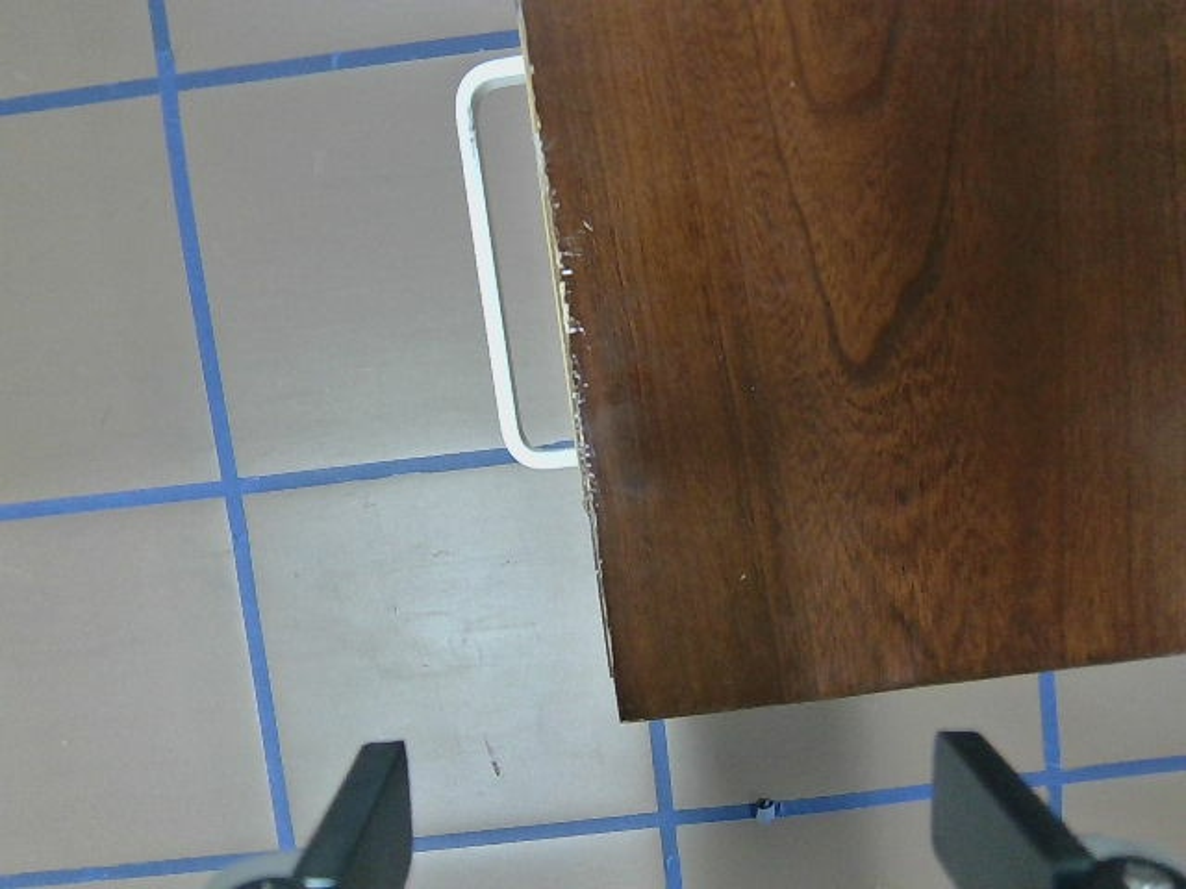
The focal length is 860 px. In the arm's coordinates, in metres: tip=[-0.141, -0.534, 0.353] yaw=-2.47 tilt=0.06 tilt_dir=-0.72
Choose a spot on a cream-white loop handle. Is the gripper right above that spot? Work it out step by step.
Cream-white loop handle: at (504, 73)
Going straight down, the gripper lands at: (640, 586)
Offset right in the image ~ -0.048 m
Offset up in the image ~ 0.199 m
Image right, in the arm's axes = (cos(yaw), sin(yaw)) = (cos(-2.47), sin(-2.47)) = (-0.783, -0.622)
Image up, in the arm's axes = (-sin(yaw), cos(yaw)) = (0.622, -0.783)
Move = offset right * image right + offset up * image up = -0.048 * (-0.783, -0.622) + 0.199 * (0.622, -0.783) = (0.161, -0.126) m
Goal = tip + move = (-0.141, -0.534) + (0.161, -0.126) = (0.020, -0.660) m
Length of the move = sqrt(0.161**2 + (-0.126)**2) = 0.204 m
Lined up (within 0.02 m)? 0.204 >= 0.02, so no
